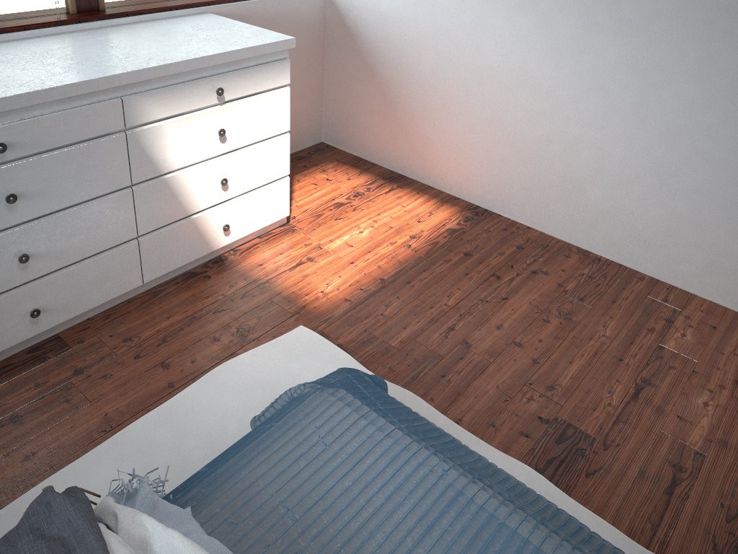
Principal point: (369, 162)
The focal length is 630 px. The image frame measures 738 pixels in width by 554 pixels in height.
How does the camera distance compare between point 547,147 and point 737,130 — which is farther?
point 547,147

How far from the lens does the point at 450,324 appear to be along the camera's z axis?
2.35 m

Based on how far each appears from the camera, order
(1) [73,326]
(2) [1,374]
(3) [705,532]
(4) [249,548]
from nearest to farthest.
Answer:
(4) [249,548] < (3) [705,532] < (2) [1,374] < (1) [73,326]

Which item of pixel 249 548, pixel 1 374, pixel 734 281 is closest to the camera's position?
pixel 249 548

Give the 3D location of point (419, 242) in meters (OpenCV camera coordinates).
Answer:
(0.23, 0.36, 2.85)

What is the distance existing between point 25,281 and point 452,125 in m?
1.99

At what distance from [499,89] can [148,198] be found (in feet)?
5.32

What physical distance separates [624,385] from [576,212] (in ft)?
3.00

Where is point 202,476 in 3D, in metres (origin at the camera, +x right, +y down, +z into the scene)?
(-0.37, 0.69, 1.39)

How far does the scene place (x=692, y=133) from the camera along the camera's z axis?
243 cm

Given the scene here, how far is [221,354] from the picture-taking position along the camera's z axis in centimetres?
214

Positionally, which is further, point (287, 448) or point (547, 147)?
point (547, 147)

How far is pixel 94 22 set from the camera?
251cm

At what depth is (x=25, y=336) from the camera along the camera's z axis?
206 cm

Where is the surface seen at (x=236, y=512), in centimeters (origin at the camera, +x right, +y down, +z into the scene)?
(-27, 72, 130)

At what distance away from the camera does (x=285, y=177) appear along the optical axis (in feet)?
9.20

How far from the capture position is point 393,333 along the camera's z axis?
89.9 inches

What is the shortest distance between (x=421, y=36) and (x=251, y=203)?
3.93 feet

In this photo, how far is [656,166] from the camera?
8.40 ft

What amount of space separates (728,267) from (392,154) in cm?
170

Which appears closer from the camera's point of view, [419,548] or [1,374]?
[419,548]

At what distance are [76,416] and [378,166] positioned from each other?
207cm

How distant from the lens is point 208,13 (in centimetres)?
288
